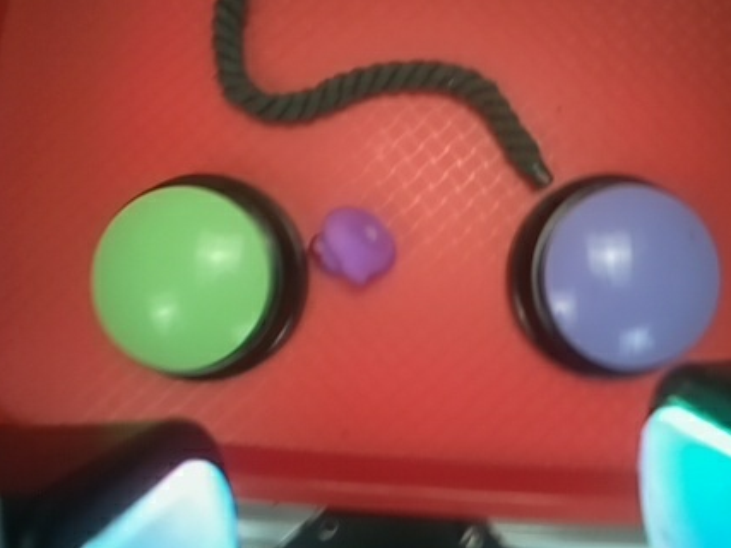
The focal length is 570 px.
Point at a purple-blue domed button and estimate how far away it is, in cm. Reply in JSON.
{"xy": [613, 264], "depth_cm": 21.7}
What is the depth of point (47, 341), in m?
0.24
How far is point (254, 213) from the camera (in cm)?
22.2
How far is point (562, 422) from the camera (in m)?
0.25
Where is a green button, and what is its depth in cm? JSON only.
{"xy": [184, 276], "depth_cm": 21.3}
